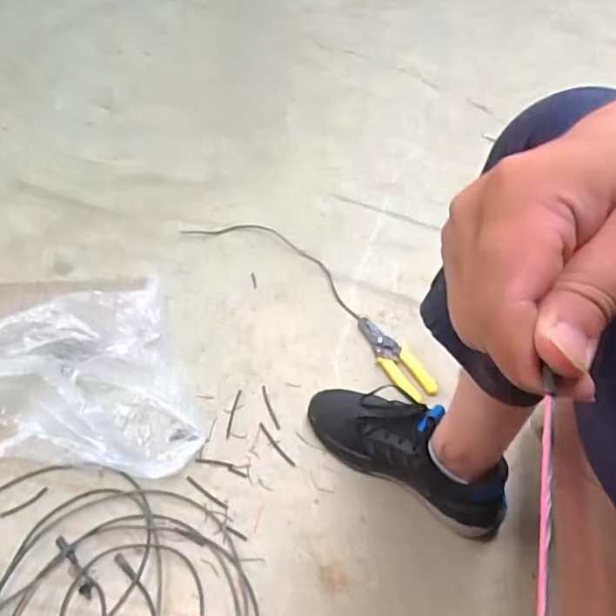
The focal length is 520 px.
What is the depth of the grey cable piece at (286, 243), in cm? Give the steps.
Opposite edges: (181, 230), (361, 320)
Real size ≈ 35.9 cm
Size in the image = √((361 - 181)² + (320 - 230)²) = 201 px
Distance = focal length × real size / size in the image = 520 × 35.9 / 201 = 92.9 cm
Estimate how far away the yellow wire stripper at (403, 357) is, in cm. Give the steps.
Opposite edges: (359, 318), (429, 396)
Real size ≈ 16.7 cm
Size in the image = √((429 - 359)² + (396 - 318)²) = 105 px
Distance = focal length × real size / size in the image = 520 × 16.7 / 105 = 82.7 cm
